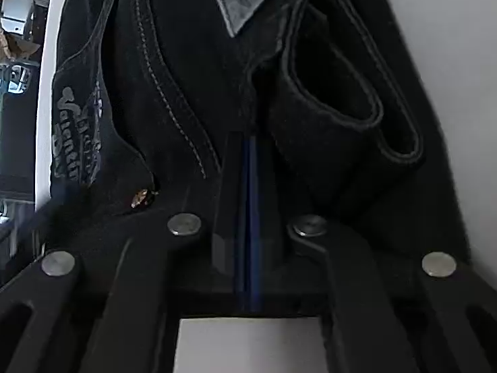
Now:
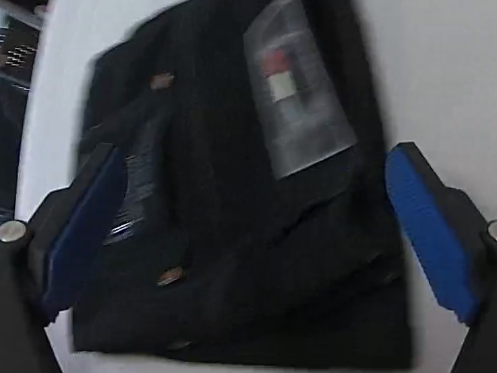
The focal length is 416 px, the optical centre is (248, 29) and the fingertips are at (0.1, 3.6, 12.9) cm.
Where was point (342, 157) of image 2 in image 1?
out of view
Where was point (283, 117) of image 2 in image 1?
out of view
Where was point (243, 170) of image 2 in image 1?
[203, 47]
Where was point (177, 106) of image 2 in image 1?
out of view
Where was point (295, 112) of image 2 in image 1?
out of view
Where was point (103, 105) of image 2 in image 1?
[76, 31]
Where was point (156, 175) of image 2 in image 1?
[103, 85]
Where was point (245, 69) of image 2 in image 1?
out of view
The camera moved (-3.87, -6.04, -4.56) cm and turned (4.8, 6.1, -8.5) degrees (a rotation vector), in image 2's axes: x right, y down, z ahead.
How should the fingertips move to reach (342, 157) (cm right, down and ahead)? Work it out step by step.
In image 1: out of view, so can't triangulate
Depth by eye ≈ 17.4 cm
Right of the camera ≈ 4.1 cm
Down from the camera ≈ 5.6 cm
Offset = (right, down, depth) - fingertips = (4.1, 5.6, 17.4) - (0.1, 3.6, 12.9) = (4.0, 2.0, 4.5) cm
If I closed now, would that point be between the fingertips? no
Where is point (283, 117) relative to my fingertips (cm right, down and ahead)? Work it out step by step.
In image 1: out of view, so can't triangulate
Depth by eye ≈ 20.4 cm
Right of the camera = (x - centre x) * depth / focal length = (283 - 248) * 20.4 / 416 = 1.7 cm
Down from the camera = (y - centre y) * depth / focal length = (117 - 29) * 20.4 / 416 = 4.3 cm
Offset = (right, down, depth) - fingertips = (1.7, 4.3, 20.4) - (0.1, 3.6, 12.9) = (1.6, 0.7, 7.5) cm
If I closed now, would that point be between the fingertips? no
